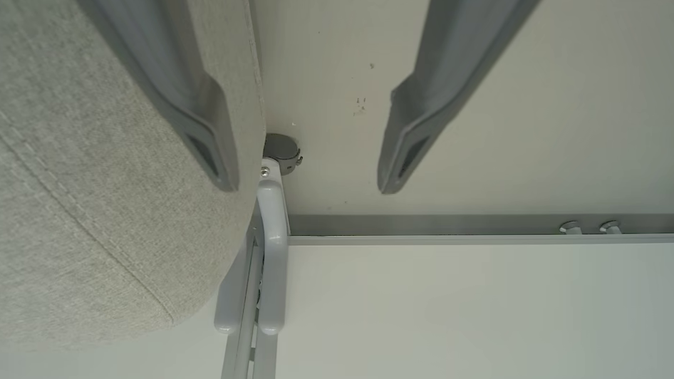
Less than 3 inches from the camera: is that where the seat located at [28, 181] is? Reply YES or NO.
NO
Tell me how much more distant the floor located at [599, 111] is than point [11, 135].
16.0 inches
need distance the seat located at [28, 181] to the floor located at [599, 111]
24.8 inches
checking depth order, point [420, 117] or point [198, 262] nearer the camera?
Point [420, 117]
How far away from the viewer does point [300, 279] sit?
22.6 inches
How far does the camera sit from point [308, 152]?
21.6 inches
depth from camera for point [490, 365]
19.6 inches
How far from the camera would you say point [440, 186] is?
24.4 inches
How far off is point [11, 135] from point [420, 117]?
4.8 inches
